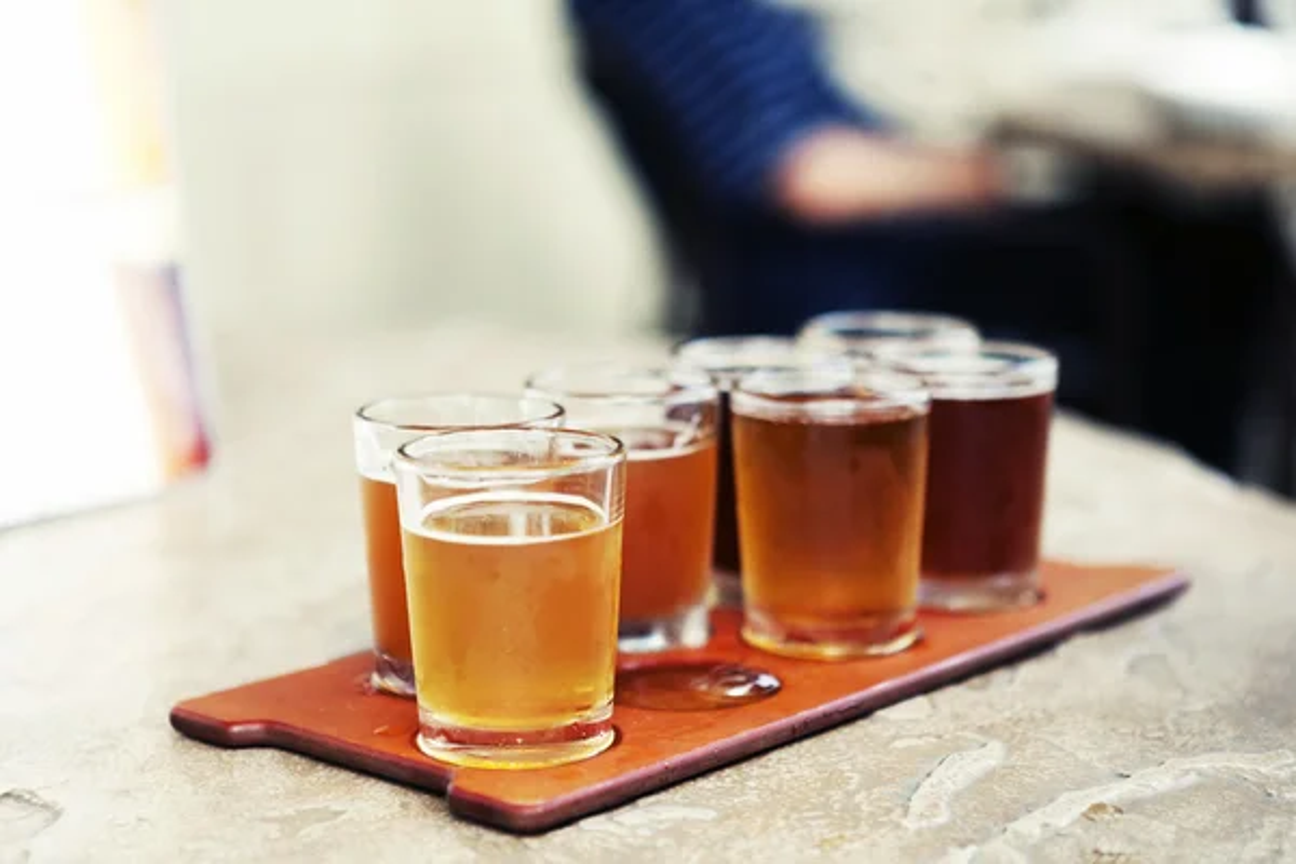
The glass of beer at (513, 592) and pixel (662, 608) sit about 12.2 centimeters from each other.
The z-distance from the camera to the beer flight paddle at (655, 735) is 78.8 centimeters.
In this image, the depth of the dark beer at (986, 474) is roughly 92.3 centimeters.
